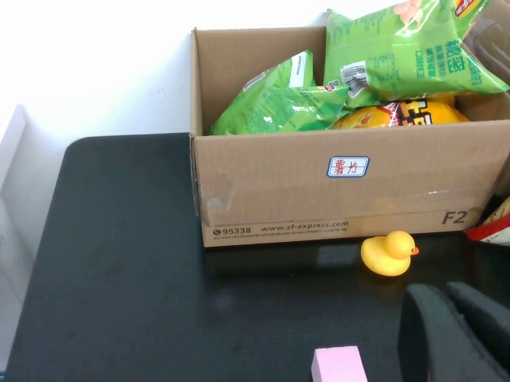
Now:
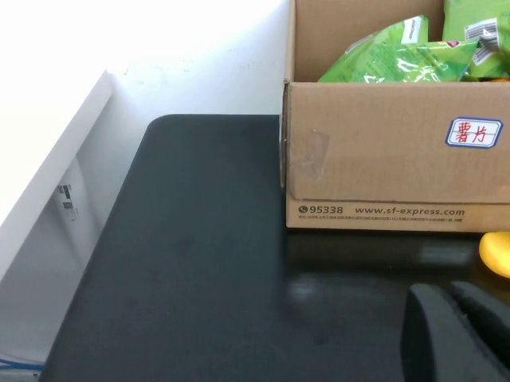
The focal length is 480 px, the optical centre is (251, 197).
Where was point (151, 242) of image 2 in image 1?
[82, 273]
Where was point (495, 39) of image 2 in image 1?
[364, 78]
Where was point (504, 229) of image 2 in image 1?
[381, 233]
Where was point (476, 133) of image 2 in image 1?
[350, 166]
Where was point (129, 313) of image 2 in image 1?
[70, 345]
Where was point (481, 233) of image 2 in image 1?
[363, 238]
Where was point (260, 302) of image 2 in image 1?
[186, 320]
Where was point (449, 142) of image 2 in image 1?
[330, 174]
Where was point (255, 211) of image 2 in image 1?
[175, 233]
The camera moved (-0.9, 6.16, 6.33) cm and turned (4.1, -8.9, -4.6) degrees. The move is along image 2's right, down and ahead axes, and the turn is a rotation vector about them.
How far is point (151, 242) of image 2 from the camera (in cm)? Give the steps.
Same point in image 1: (82, 273)
Lens distortion: small
Without the rotation = (82, 273) rotated by (-4.1, 8.9, 4.6) degrees = (154, 294)
Disparity in y = 294 - 242 = 52 px
Pixels from centre = 294 - 197 = 97 px
Depth = (focal length * move down - pixels from centre * move ahead) / disparity = (480 * 6.16 - 97 * 6.33) / 52 = (2956.8 - 614.01) / 52 = 2342.79 / 52 = 45.1 cm
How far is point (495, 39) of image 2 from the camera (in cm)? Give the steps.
Same point in image 1: (364, 78)
Lens distortion: small
Without the rotation = (364, 78) rotated by (-4.1, 8.9, 4.6) degrees = (452, 122)
Disparity in y = 122 - 39 = 83 px
Pixels from centre = 122 - 197 = -75 px
Depth = (focal length * move down - pixels from centre * move ahead) / disparity = (480 * 6.16 - (-75) * 6.33) / 83 = (2956.8 - (-474.75)) / 83 = 3431.55 / 83 = 41.3 cm
